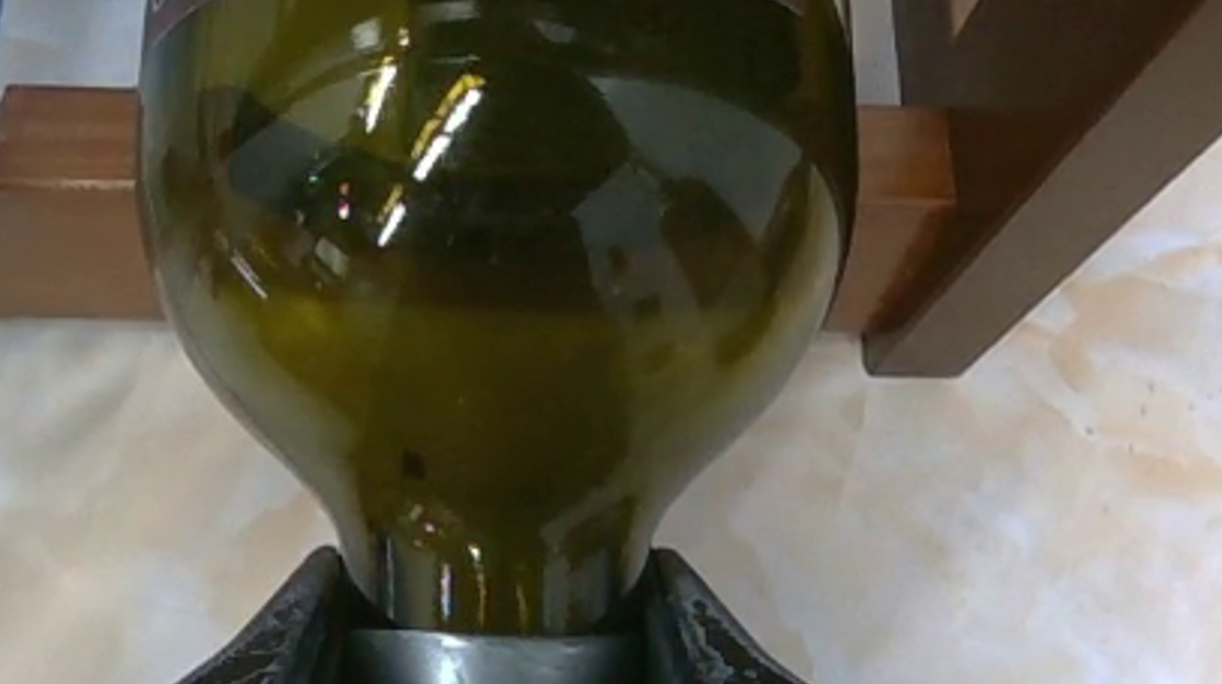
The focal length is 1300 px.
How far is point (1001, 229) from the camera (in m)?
0.15
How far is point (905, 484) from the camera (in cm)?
19.3
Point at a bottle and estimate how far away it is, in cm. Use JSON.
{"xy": [499, 166], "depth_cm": 10.4}
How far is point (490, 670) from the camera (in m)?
0.11
